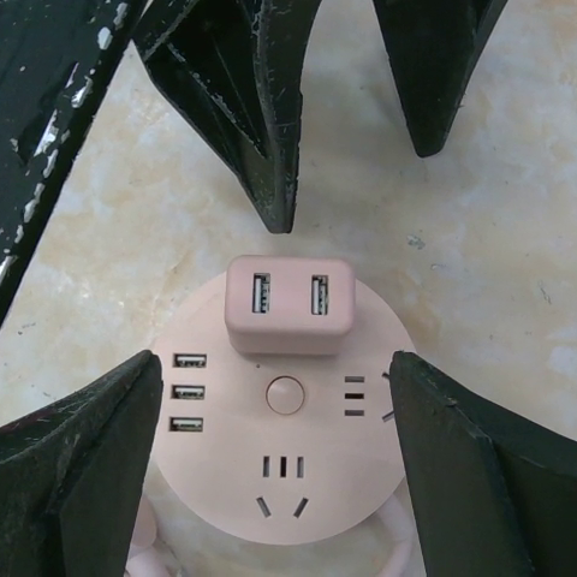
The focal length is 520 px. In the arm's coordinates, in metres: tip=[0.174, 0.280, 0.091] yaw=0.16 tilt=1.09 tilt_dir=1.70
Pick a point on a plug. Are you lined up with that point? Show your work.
Plug: pixel (290, 295)
Going straight down, the gripper lands at: (272, 374)
Error right in the picture ≈ 0.003 m
Error up in the picture ≈ 0.021 m
Picture right, in the arm's axes = (cos(yaw), sin(yaw)) = (cos(0.16), sin(0.16)) = (0.987, 0.159)
Picture up, in the arm's axes = (-sin(yaw), cos(yaw)) = (-0.159, 0.987)
Move = error right * picture right + error up * picture up = 0.003 * (0.987, 0.159) + 0.021 * (-0.159, 0.987) = (0.000, 0.021) m
Goal = tip + move = (0.174, 0.280) + (0.000, 0.021) = (0.174, 0.301) m
Length of the move = sqrt(0.000^2 + 0.021^2) = 0.021 m
Lined up (within 0.02 m)? 0.021 >= 0.02, so no
